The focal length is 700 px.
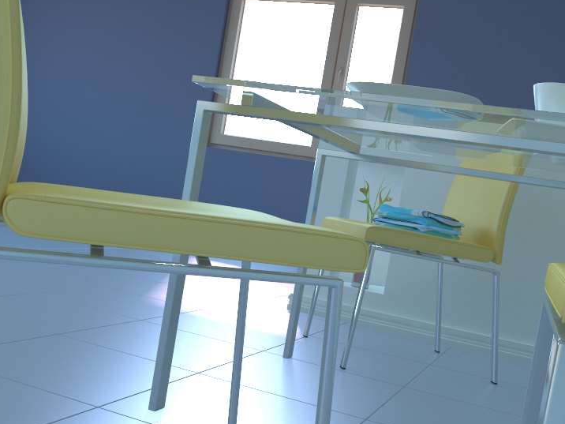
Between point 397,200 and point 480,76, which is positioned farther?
point 480,76

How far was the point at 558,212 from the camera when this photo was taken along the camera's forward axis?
2.32 m

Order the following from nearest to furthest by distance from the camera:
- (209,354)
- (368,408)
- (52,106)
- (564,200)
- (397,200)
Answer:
(368,408) < (209,354) < (564,200) < (397,200) < (52,106)

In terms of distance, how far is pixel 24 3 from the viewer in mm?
6077

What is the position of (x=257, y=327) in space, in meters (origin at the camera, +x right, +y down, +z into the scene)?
(-0.08, 0.36, 2.19)

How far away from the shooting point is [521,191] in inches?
93.3

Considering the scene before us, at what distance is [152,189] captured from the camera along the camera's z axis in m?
5.51

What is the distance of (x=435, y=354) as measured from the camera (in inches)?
87.1

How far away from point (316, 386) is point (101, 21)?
4.86 m

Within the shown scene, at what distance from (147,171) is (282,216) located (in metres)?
1.21

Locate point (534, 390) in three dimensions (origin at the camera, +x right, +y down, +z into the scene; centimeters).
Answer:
(39, 28, 106)

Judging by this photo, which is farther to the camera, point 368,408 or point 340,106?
point 368,408

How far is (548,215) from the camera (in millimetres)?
2332

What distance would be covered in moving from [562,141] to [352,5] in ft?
13.4

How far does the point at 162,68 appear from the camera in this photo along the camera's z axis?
5.52 m

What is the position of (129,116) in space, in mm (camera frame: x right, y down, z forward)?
(-1212, -758, 5618)

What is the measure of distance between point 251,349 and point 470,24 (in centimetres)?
347

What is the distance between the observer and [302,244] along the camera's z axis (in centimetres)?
76

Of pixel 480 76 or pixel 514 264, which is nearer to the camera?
pixel 514 264

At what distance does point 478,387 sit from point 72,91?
15.8ft

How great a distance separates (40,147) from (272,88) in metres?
5.22

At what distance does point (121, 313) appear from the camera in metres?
2.07

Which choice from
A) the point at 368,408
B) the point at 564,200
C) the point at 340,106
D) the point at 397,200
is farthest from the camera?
the point at 397,200
